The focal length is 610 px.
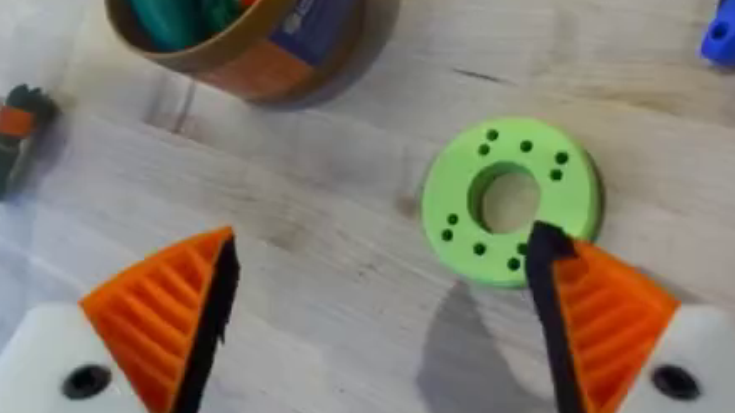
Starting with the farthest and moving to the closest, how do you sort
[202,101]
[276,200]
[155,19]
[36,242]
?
1. [36,242]
2. [202,101]
3. [276,200]
4. [155,19]

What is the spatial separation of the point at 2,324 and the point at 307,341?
29.1 centimetres

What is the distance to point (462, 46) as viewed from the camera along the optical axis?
0.362 meters

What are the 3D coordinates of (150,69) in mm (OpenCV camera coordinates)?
(-170, -107, 481)

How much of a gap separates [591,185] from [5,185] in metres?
0.473

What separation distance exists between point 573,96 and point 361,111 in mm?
126

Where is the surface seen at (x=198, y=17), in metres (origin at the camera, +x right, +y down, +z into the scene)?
(-0.095, -0.106, 0.346)

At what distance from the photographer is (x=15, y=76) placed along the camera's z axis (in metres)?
0.562

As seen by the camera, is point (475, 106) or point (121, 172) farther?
point (121, 172)

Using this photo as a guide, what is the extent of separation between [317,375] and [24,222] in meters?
0.312

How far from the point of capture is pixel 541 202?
30.1 centimetres

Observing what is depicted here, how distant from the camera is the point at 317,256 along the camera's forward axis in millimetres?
374

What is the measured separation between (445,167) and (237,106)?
0.175 m

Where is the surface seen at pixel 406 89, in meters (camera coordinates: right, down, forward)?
(0.024, -0.070, 0.372)

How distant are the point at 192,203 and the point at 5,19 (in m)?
0.327

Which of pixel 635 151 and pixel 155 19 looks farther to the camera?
pixel 155 19

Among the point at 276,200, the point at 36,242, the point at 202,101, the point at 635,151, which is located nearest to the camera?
the point at 635,151

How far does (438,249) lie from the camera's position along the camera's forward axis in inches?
12.59

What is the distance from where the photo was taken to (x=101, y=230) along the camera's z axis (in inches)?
18.36

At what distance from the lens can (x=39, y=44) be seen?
0.556 m

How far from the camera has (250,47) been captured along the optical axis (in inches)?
12.94

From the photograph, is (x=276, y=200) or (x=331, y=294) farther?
(x=276, y=200)

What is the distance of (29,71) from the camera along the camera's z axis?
55.4cm
